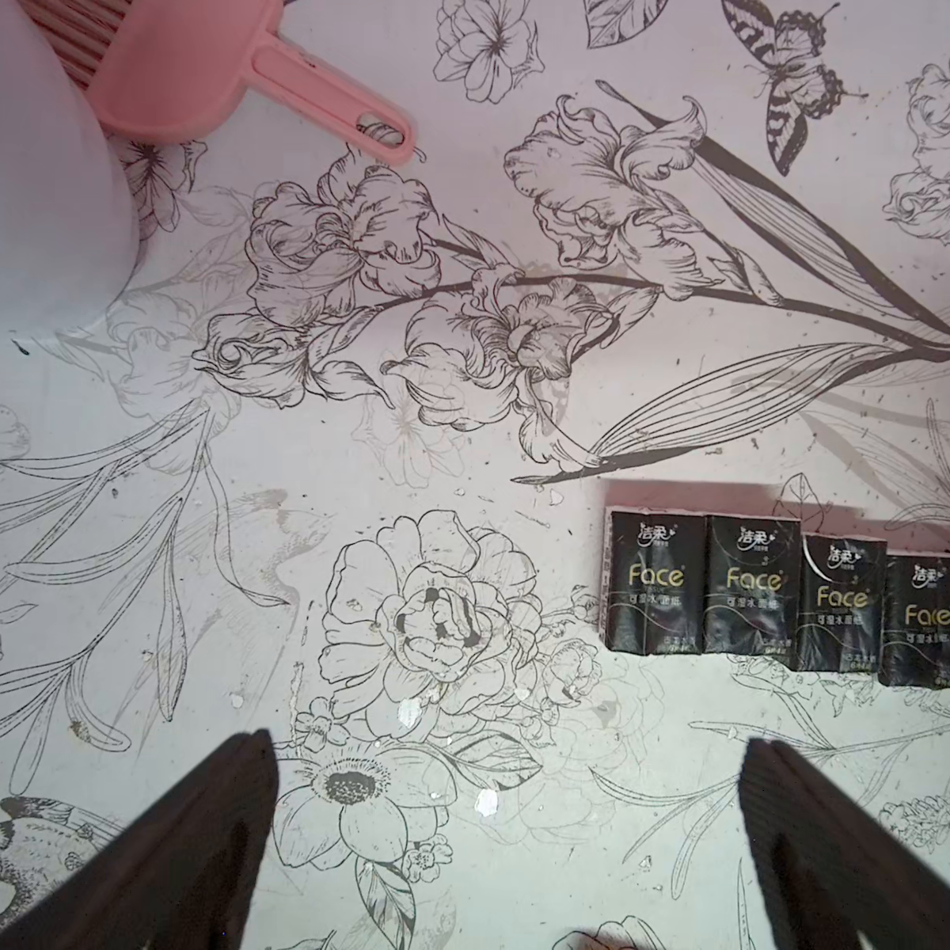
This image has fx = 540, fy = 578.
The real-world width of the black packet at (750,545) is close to 47 millimetres.
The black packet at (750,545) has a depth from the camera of 253 millimetres.
